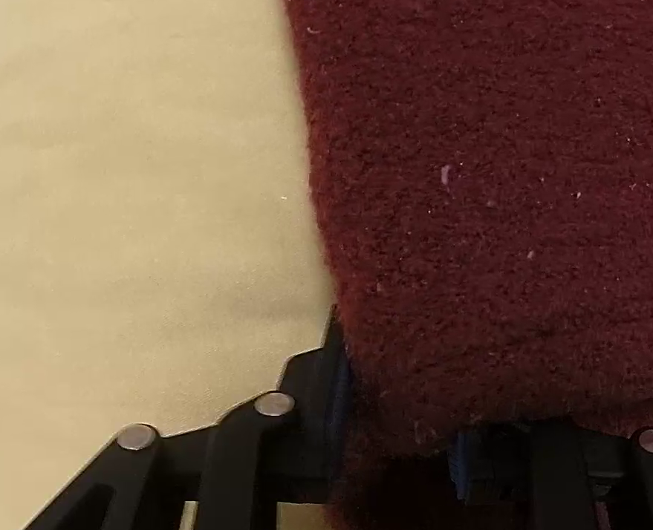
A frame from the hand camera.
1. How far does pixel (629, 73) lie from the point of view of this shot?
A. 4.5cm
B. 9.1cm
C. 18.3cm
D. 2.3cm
B. 9.1cm
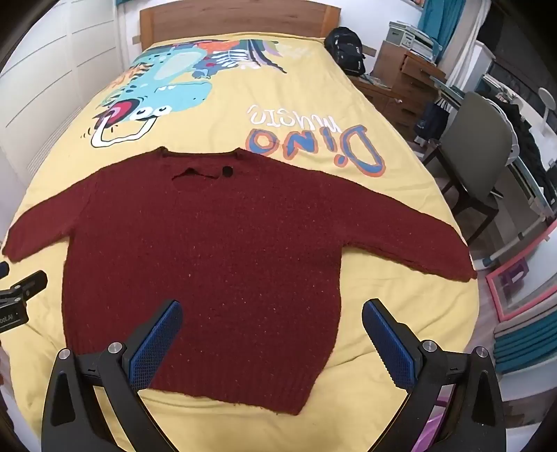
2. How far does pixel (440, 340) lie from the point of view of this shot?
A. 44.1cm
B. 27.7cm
B. 27.7cm
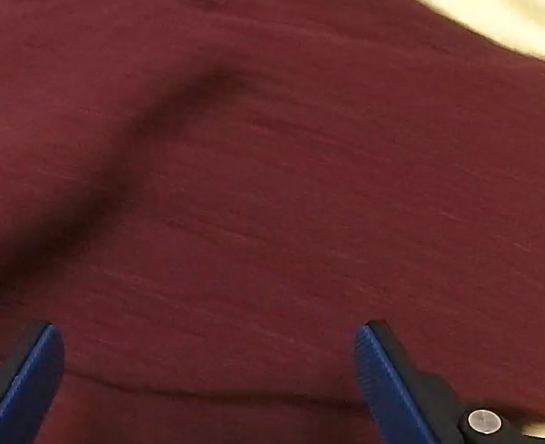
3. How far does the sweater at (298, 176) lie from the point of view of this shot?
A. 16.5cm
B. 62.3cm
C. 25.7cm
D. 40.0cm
A. 16.5cm
